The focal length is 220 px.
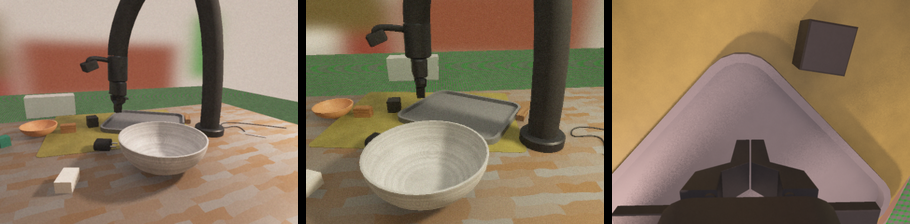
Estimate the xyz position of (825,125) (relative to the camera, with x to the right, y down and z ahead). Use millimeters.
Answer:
(56, 11, 190)

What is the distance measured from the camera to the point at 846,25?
0.475 feet

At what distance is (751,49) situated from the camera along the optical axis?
17.9 centimetres

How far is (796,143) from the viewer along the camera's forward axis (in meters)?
0.207

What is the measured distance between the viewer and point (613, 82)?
184mm

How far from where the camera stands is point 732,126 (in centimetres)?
19.9

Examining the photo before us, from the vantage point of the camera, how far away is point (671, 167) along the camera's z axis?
0.692 feet

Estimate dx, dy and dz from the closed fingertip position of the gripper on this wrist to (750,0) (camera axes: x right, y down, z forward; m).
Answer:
(-0.001, -0.111, 0.014)

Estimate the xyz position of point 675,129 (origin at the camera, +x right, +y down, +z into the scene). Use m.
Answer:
(-0.076, 0.016, 0.198)

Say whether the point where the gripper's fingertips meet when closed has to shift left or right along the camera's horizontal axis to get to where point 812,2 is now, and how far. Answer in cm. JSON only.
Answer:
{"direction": "right", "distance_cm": 4.6}

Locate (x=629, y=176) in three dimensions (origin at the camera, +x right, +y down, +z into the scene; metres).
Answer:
(-0.127, 0.061, 0.212)

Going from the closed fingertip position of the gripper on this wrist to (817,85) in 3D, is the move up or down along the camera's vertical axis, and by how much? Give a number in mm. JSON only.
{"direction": "up", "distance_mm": 50}

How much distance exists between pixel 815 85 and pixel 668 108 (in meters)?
0.129

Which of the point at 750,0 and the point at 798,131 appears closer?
the point at 750,0

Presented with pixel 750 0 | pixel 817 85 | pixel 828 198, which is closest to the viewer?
pixel 750 0

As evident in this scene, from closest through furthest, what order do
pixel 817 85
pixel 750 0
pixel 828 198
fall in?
pixel 750 0 < pixel 817 85 < pixel 828 198

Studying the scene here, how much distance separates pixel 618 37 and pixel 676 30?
0.046m

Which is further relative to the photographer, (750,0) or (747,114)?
(747,114)

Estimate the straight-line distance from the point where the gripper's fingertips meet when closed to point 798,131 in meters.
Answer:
0.066

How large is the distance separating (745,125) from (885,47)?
136 mm

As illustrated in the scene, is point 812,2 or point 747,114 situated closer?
point 812,2

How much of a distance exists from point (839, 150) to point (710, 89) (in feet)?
0.437

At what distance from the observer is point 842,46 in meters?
0.149

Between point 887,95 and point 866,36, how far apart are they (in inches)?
2.25

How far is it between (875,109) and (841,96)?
36 millimetres

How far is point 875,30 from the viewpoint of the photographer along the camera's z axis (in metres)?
0.178

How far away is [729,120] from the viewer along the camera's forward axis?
197mm
